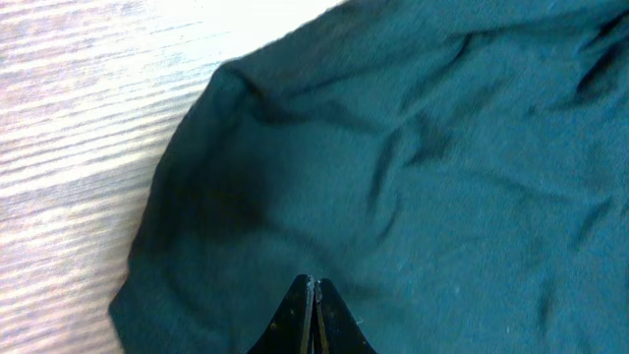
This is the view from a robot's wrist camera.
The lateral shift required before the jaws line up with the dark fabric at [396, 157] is 4 centimetres to the right.
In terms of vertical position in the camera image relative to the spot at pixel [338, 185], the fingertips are further down.
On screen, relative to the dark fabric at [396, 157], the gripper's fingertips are lower.
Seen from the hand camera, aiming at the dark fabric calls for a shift up.
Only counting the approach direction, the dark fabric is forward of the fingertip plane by 6 centimetres.
